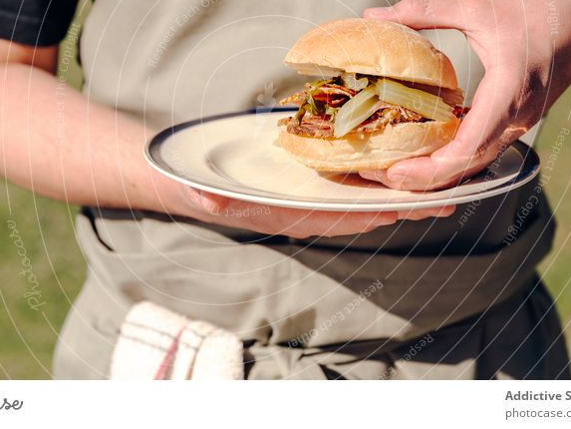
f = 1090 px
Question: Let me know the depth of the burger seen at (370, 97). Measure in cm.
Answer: About 73.2 centimeters from the camera.

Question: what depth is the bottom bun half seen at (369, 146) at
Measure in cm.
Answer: Close to 71.4 centimeters.

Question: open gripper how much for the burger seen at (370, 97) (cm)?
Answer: Just about 12.0 centimeters.

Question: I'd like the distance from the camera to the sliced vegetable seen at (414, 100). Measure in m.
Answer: I'd say 0.724 meters.

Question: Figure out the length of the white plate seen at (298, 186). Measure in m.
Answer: 0.256 meters or so.

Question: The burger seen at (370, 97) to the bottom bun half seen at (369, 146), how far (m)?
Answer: It's about 0.038 meters.

